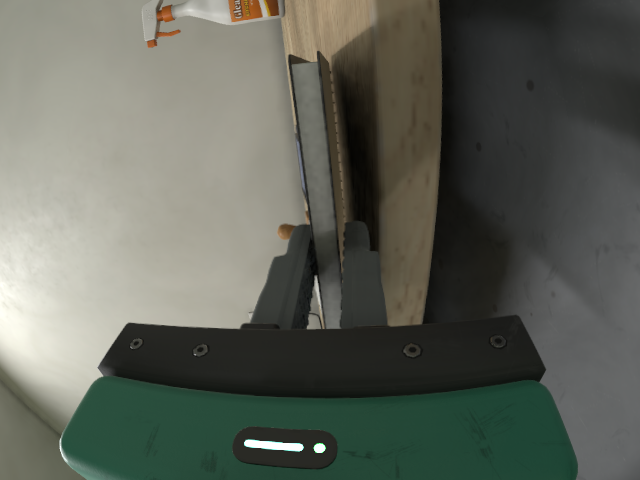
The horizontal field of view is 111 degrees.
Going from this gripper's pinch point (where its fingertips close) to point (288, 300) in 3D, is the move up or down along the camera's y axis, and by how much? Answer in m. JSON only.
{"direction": "down", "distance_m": 0.020}

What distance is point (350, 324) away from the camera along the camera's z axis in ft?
0.318

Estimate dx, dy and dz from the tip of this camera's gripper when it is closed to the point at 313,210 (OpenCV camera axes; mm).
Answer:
(-8, -12, -37)

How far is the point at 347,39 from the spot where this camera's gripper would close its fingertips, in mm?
122

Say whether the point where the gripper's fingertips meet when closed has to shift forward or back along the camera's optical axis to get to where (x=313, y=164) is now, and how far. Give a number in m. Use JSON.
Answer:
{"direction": "back", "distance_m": 0.046}

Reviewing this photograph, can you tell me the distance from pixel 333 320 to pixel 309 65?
0.369 ft

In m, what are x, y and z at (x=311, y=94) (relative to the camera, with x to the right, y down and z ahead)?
(-0.003, -0.050, 0.106)

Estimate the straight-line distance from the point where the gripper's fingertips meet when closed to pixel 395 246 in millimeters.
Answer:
52

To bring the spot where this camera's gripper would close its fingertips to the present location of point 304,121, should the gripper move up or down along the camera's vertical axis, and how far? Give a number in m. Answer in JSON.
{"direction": "up", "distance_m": 0.042}

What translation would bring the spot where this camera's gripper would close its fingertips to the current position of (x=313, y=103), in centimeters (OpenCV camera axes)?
(-0.8, -4.7, -5.7)

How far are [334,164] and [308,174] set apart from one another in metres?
0.034

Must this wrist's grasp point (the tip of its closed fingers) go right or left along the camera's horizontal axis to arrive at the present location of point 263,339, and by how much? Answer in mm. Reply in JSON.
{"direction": "left", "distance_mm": 19}

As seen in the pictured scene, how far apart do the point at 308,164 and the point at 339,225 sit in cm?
4.4

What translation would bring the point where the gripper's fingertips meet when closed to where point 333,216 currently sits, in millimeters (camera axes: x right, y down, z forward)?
(0, -9, -36)

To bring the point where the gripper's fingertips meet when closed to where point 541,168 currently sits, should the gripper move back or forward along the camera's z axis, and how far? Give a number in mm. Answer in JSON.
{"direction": "forward", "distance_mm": 55}

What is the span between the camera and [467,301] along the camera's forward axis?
0.386 metres

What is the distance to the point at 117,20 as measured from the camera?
56.2 centimetres

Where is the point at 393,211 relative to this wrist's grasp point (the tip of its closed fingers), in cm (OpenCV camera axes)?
(3.6, -1.6, 1.9)

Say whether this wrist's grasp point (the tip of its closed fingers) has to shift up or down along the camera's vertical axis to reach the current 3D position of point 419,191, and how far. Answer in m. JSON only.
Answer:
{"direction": "up", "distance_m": 0.028}

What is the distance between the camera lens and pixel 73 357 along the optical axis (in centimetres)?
109.9
